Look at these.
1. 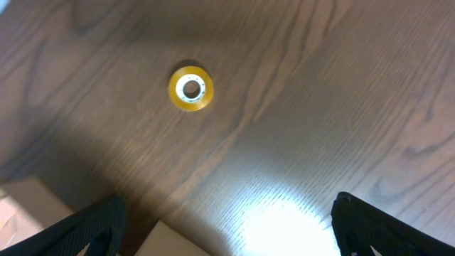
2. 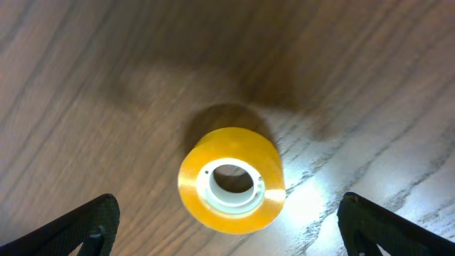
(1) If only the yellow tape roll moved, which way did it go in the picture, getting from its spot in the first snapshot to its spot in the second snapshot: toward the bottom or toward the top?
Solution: toward the bottom
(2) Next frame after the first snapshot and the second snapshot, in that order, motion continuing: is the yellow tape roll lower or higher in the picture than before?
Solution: lower
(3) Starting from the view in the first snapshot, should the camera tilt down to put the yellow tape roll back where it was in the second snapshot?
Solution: no
